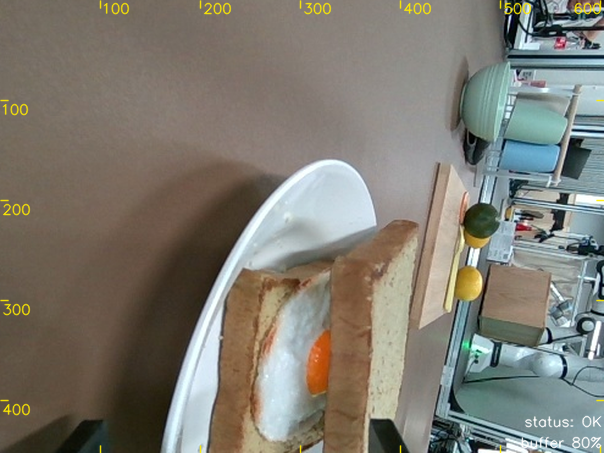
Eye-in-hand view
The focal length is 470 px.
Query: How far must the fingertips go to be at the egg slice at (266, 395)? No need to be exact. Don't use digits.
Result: Two inches.
